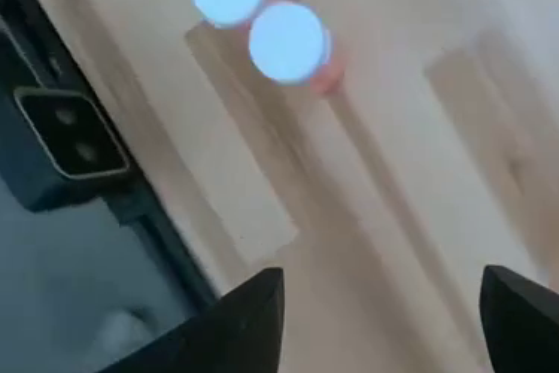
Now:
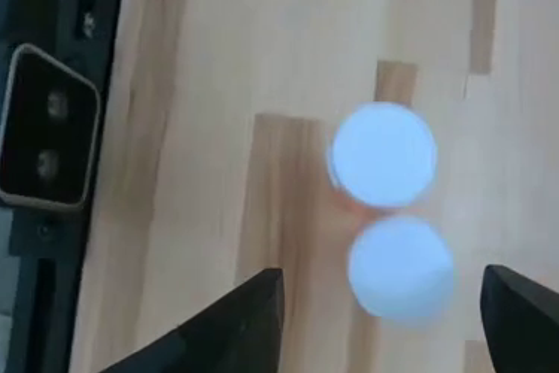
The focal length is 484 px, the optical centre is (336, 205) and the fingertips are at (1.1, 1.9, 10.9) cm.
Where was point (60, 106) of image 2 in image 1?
[69, 117]
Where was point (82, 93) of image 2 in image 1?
[76, 102]
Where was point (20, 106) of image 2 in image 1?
[43, 126]
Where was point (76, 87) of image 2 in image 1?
[69, 101]
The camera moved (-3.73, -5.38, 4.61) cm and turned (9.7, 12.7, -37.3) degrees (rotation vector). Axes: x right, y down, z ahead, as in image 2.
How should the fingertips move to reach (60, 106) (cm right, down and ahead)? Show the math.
Same point in image 1: (69, 117)
Lens distortion: small
With the camera's turn undone = (69, 117) rotated by (-9.7, -12.7, 37.3) degrees = (32, -3)
Disparity in y = -3 - 106 = -109 px
Pixels from centre = -3 - 205 = -208 px
Depth = (focal length * move down - pixels from centre * move ahead) / disparity = (484 * (-5.38) - (-208) * 4.61) / (-109) = (-2603.92 - (-958.88)) / (-109) = -1645.04 / (-109) = 15.1 cm
Right of the camera: about -8.8 cm
Down from the camera: about -3.1 cm
From the fingertips = (right, down, depth) - fingertips = (-8.8, -3.1, 15.1) - (1.1, 1.9, 10.9) = (-9.9, -5.0, 4.2) cm
If I closed now, would that point be between the fingertips? no
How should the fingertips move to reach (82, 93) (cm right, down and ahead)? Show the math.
Same point in image 1: (76, 102)
Lens distortion: small
With the camera's turn undone = (76, 102) rotated by (-9.7, -12.7, 37.3) degrees = (50, -9)
Disparity in y = -9 - 93 = -102 px
Pixels from centre = -9 - 205 = -214 px
Depth = (focal length * move down - pixels from centre * move ahead) / disparity = (484 * (-5.38) - (-214) * 4.61) / (-102) = (-2603.92 - (-986.54)) / (-102) = -1617.38 / (-102) = 15.9 cm
Right of the camera = (x - centre x) * depth / focal length = (82 - 336) * 15.9 / 484 = -8.3 cm
Down from the camera = (y - centre y) * depth / focal length = (93 - 205) * 15.9 / 484 = -3.7 cm
From the fingertips = (right, down, depth) - fingertips = (-8.3, -3.7, 15.9) - (1.1, 1.9, 10.9) = (-9.4, -5.6, 5.0) cm
If I closed now, would that point be between the fingertips? no
